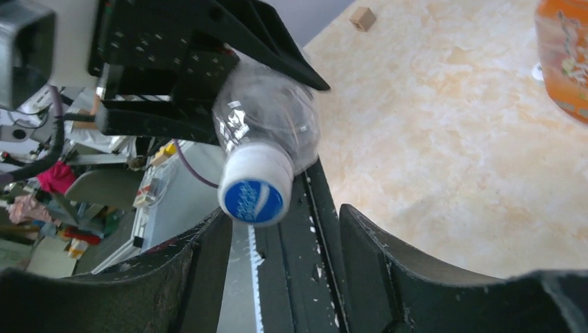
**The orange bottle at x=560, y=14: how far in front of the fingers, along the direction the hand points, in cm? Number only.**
13.1

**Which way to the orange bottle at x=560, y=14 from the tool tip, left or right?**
right

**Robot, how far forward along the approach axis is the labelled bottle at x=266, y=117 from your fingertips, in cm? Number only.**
3.6

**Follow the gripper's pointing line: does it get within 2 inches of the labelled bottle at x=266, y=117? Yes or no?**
yes

